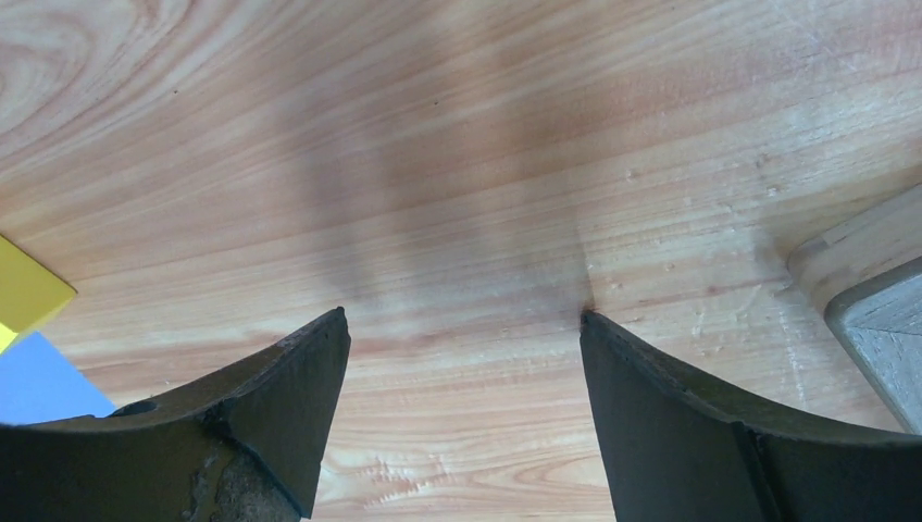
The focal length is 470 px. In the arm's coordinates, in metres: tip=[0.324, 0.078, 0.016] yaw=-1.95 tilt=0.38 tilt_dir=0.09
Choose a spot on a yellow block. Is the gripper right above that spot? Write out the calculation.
Yellow block: pixel (26, 287)
Where the gripper would land: (468, 308)
Gap right in the image ≈ -0.160 m
Gap up in the image ≈ -0.004 m
Image right, in the arm's axes = (cos(yaw), sin(yaw)) = (cos(-1.95), sin(-1.95)) = (-0.370, -0.929)
Image up, in the arm's axes = (-sin(yaw), cos(yaw)) = (0.929, -0.370)
Move = gap right · image right + gap up · image up = -0.160 · (-0.370, -0.929) + (-0.004) · (0.929, -0.370) = (0.055, 0.150) m
New position = tip + move = (0.324, 0.078) + (0.055, 0.150) = (0.379, 0.228) m
Distance to move = √(0.055² + 0.150²) = 0.160 m
Lined up (within 0.02 m)? 0.160 ≥ 0.02, so no
